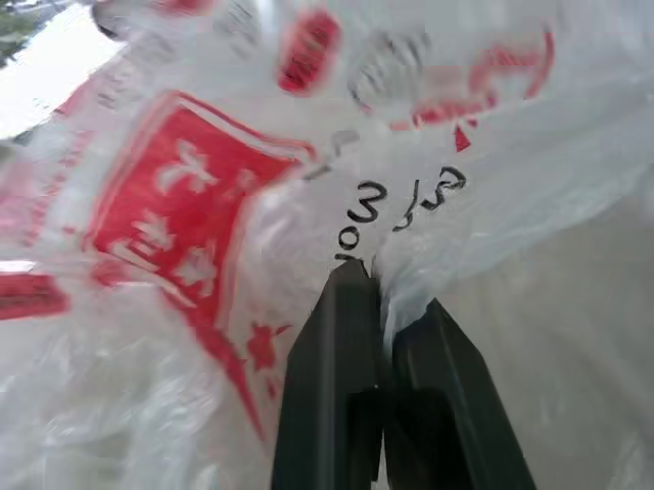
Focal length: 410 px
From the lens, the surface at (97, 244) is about 17.3 cm away.
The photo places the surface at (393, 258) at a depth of 7.6 cm.
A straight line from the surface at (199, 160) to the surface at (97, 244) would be 5.8 cm long.
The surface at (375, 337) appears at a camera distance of 6.6 cm.
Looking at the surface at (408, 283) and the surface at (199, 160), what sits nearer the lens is the surface at (408, 283).
